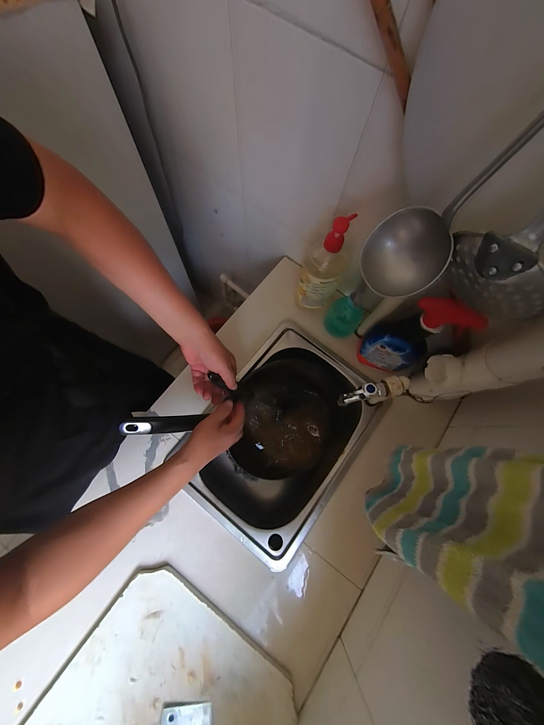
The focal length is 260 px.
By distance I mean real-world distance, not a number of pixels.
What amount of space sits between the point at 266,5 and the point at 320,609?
993 mm

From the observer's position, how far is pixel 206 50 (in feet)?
1.58

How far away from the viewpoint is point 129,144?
586 millimetres

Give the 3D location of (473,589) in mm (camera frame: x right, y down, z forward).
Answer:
(160, 180, 203)

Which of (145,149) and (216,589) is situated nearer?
(216,589)

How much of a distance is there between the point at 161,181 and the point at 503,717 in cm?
124.7

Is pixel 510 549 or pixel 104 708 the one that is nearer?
pixel 510 549

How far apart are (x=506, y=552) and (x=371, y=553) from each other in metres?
0.40

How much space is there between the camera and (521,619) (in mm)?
171

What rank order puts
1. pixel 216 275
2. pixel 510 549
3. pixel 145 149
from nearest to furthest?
pixel 510 549 < pixel 145 149 < pixel 216 275

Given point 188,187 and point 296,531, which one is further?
point 188,187

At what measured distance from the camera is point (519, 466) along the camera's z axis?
0.754 ft

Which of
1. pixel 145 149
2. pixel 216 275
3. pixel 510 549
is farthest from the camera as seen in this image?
pixel 216 275

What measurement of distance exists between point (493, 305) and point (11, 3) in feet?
2.46

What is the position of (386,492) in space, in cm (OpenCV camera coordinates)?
(17.6, 20.0, 39.3)

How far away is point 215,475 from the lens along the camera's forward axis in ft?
2.18

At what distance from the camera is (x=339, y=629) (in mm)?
497

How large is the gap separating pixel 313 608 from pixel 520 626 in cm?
48.6

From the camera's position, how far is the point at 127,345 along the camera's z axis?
0.91 m

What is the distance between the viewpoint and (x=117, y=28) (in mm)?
457

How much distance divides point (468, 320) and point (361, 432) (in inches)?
12.65

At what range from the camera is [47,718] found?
448mm

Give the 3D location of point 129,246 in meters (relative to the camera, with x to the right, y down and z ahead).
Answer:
(-0.186, -0.151, 0.333)
